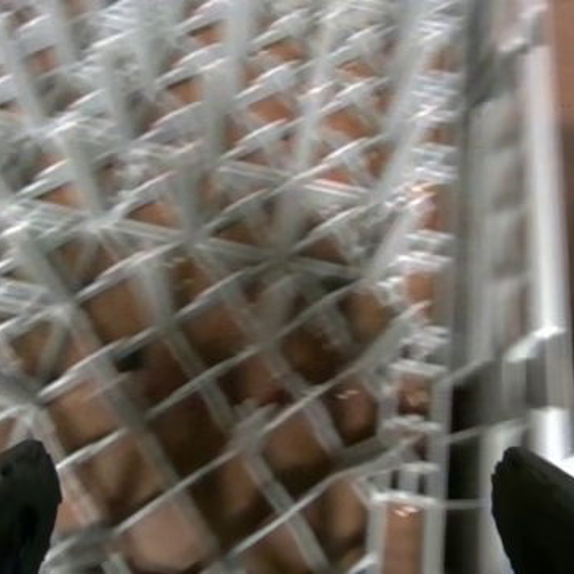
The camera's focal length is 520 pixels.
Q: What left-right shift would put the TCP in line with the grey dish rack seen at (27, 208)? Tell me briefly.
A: 14.3 cm left, more or less.
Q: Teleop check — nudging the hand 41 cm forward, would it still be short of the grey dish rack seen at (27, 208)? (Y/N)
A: N
